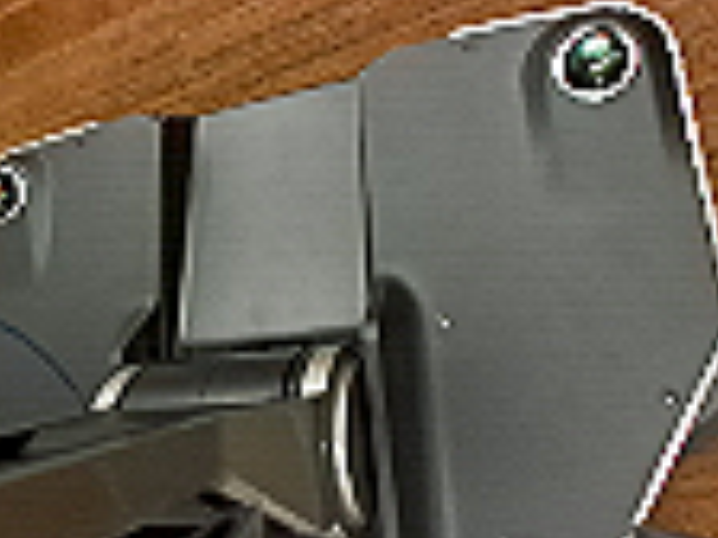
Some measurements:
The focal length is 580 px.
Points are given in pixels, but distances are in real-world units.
The distance of the spot at [336, 169] from the spot at [125, 317] is about 22.8 cm.
The distance of the spot at [407, 381] from the spot at [137, 150] is about 33.2 cm.
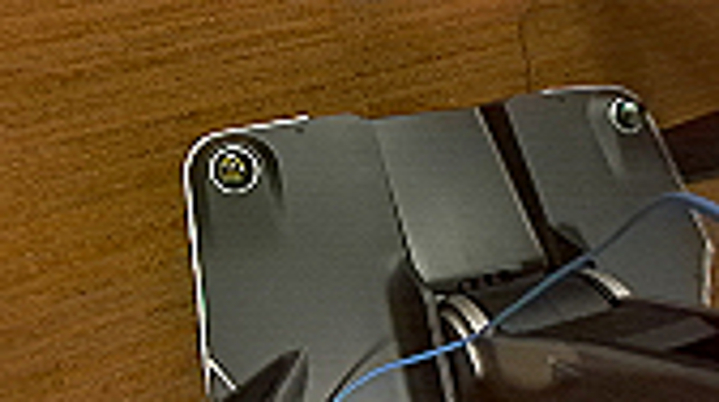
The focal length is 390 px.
The distance of the spot at [528, 224] from the spot at [203, 228] is about 40.5 cm.
The distance of the spot at [472, 207] from the spot at [511, 151] is about 9.9 cm.
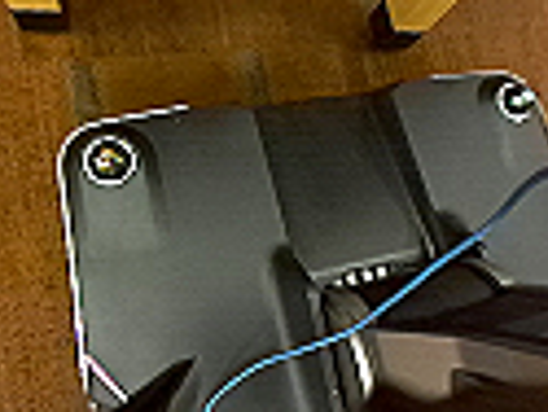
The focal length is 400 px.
The distance of the spot at [475, 116] from the spot at [458, 352] is about 39.4 cm.
The distance of the spot at [238, 67] from the spot at [146, 54] is about 17.8 cm.
